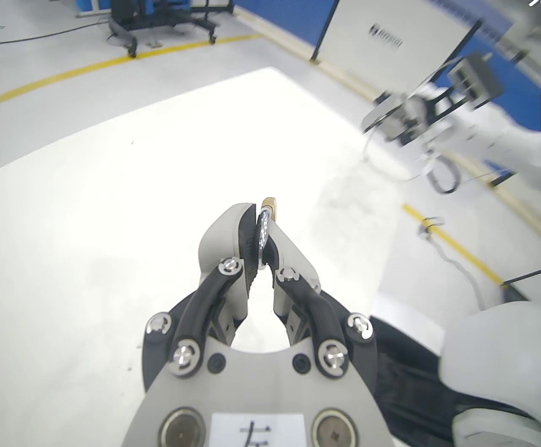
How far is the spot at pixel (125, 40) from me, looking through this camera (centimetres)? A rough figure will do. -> about 175 centimetres
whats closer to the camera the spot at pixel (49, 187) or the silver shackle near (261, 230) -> the silver shackle near (261, 230)
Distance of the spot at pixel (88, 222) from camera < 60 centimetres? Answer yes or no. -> yes
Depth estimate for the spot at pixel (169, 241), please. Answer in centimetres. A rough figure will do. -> about 30 centimetres
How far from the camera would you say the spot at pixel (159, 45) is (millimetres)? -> about 1865 millimetres
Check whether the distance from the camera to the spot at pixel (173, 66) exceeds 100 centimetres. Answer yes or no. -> yes
